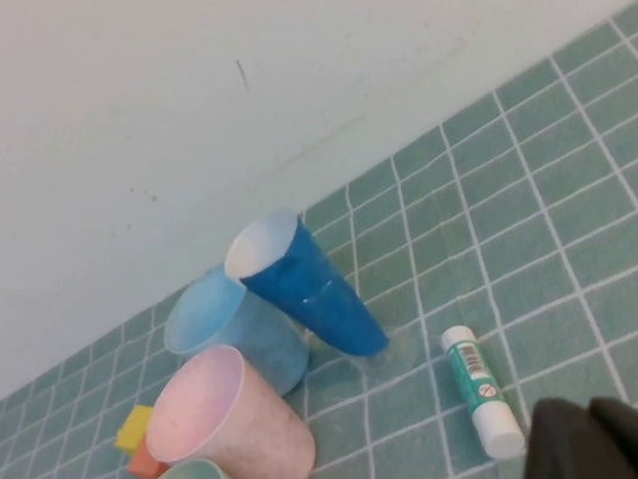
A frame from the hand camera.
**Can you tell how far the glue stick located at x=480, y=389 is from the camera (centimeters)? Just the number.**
39.3

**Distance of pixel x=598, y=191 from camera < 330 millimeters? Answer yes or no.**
No.

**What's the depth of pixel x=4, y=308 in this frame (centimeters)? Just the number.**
74.4

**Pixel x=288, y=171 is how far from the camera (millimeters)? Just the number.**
649

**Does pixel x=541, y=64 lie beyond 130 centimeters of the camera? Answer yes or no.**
No.

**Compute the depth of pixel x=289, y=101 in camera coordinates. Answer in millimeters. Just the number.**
606

